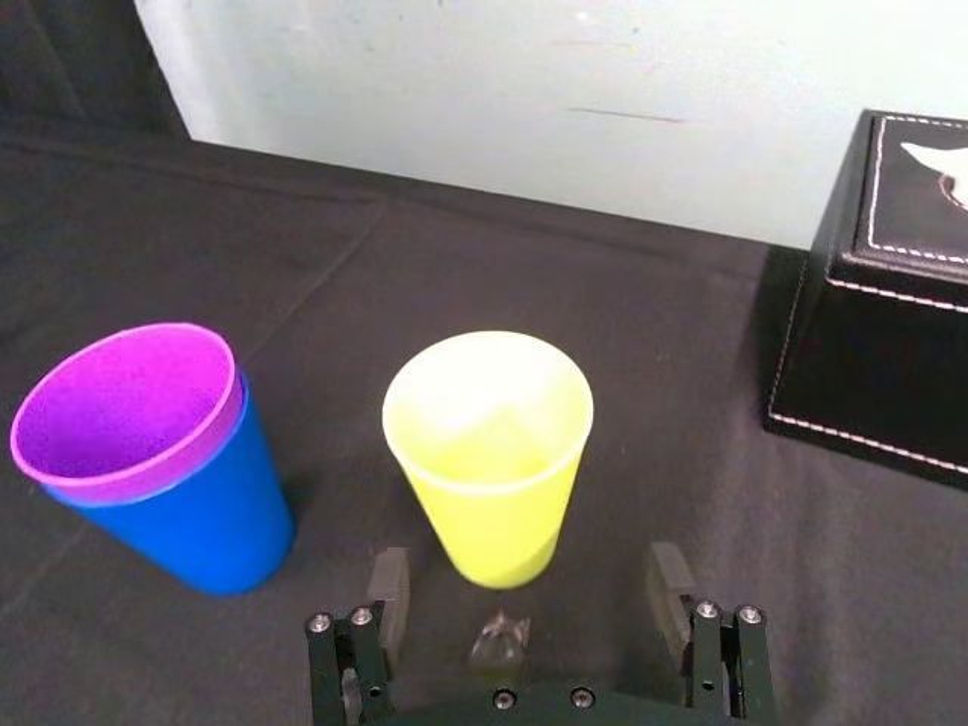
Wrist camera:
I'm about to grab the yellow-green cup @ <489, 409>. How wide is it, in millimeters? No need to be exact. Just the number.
58
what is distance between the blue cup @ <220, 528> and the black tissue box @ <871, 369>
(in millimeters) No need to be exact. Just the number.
240
